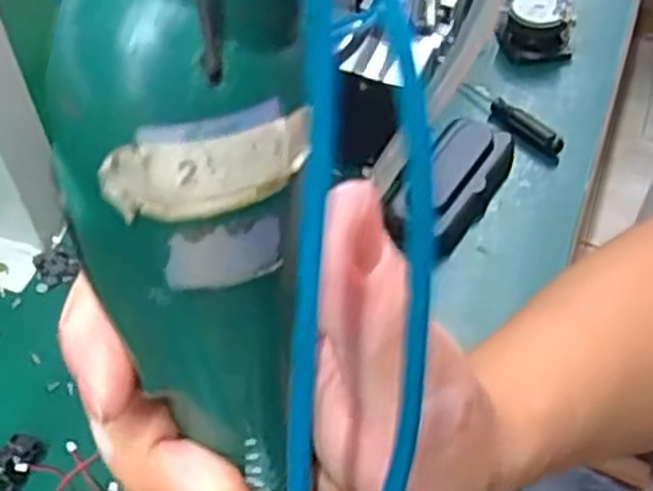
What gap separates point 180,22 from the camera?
12.8 cm

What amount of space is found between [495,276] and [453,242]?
0.114 ft

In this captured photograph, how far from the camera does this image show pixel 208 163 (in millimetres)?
138

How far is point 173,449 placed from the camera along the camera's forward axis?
0.651ft

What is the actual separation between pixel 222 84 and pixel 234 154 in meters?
0.012

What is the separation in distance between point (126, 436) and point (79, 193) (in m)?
0.077

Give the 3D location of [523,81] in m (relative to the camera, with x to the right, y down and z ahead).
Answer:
(0.144, -0.118, 0.619)

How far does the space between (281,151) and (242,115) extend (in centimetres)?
1.1

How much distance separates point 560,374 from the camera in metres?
0.277

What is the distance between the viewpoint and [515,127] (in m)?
0.578

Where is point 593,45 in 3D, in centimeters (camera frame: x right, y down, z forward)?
(20.3, -15.0, 64.3)

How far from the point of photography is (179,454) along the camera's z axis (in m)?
0.198

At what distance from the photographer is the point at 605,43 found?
64.6 centimetres

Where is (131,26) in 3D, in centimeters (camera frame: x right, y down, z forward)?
(-2.9, -3.2, 12.9)

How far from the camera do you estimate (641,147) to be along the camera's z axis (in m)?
1.512

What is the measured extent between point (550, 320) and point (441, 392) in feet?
0.432

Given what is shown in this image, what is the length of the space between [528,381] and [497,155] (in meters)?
0.300

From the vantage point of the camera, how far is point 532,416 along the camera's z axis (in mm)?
256
